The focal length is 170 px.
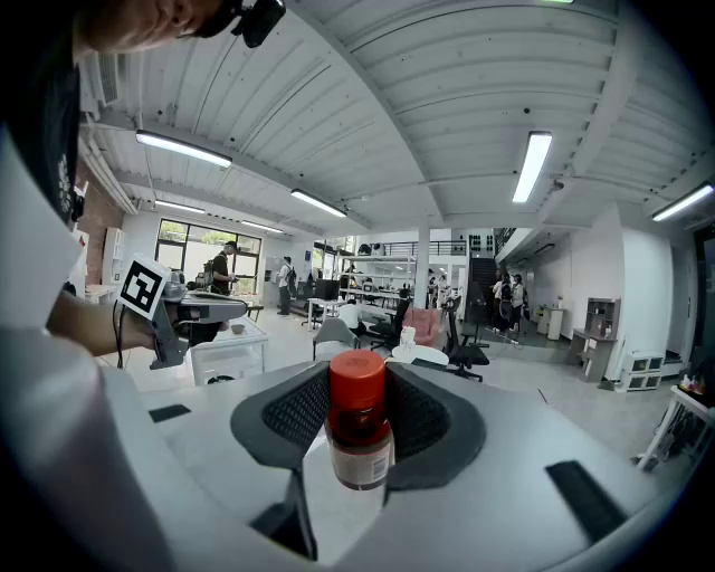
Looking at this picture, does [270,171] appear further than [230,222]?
No

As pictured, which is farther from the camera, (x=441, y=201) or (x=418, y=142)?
(x=441, y=201)

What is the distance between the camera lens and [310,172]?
2394 millimetres

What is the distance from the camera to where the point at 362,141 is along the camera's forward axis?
1.671 metres

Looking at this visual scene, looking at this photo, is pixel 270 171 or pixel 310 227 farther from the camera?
pixel 310 227

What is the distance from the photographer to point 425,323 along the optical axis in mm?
3014

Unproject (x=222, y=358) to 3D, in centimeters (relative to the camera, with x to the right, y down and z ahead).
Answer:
(-105.6, 59.3, 105.4)

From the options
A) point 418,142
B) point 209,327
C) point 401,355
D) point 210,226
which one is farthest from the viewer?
point 210,226

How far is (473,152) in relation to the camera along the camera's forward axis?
149.0 cm

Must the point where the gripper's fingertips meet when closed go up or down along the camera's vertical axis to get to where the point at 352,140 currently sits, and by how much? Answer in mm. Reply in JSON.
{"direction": "up", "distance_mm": 1733}

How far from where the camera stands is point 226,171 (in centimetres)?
218.0

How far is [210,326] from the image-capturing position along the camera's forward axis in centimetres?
22.9

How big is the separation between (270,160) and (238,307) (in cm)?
281.3

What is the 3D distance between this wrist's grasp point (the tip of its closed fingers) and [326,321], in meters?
1.931

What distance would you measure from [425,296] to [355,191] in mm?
2577

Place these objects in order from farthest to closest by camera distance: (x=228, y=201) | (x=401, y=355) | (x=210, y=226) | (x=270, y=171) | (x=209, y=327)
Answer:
(x=210, y=226), (x=228, y=201), (x=270, y=171), (x=401, y=355), (x=209, y=327)

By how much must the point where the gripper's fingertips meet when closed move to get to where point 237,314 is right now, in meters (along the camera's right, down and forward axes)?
(-0.189, -0.001, 0.133)

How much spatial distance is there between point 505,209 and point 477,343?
8.662 ft

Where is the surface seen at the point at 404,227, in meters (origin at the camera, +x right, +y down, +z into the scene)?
(1.137, -1.336, 3.941)

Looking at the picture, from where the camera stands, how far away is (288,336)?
3384 millimetres

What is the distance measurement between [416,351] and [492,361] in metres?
2.307

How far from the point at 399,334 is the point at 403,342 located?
139.1 centimetres

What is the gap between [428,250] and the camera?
3629 millimetres

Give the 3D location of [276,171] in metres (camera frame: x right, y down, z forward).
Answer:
(-1.309, -1.778, 2.288)

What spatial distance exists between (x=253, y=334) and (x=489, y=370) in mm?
3356

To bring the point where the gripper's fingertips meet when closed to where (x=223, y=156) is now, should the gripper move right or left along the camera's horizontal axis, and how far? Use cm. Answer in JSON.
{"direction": "left", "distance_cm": 159.0}

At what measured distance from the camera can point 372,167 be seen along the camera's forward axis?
2.166 meters
